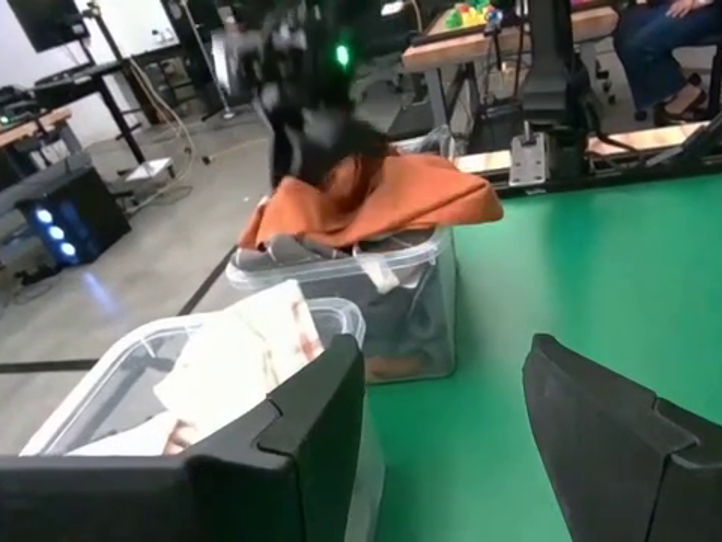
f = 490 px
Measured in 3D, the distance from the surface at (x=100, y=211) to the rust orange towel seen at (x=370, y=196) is 11.5 ft.
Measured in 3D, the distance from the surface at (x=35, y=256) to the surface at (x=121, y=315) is 4.4 ft.
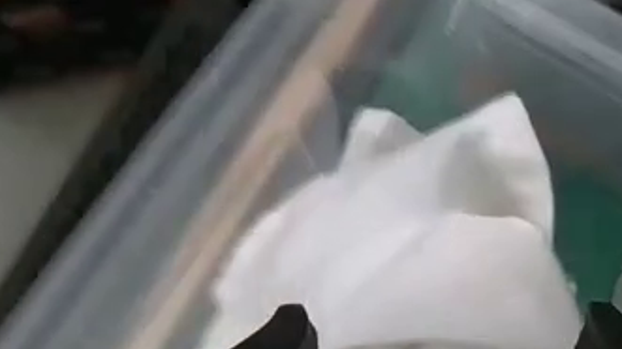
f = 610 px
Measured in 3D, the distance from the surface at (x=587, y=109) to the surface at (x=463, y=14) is 0.2 ft.
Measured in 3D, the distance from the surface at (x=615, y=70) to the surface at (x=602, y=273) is 0.5 ft.
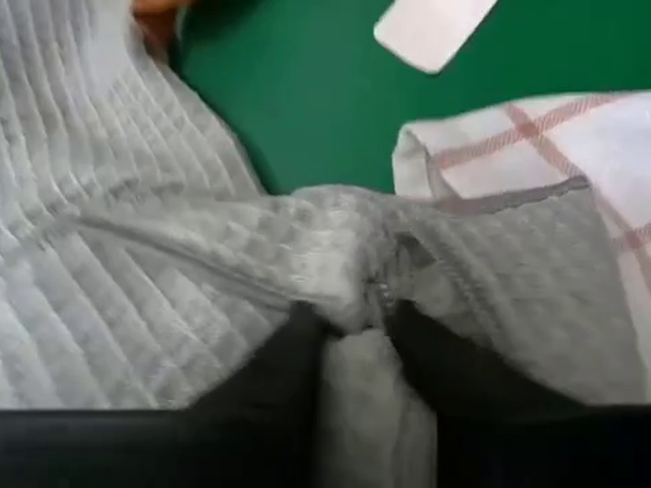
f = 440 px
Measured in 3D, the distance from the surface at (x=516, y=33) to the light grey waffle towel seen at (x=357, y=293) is 0.5 ft.
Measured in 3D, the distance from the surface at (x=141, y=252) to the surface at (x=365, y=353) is 0.2 ft.
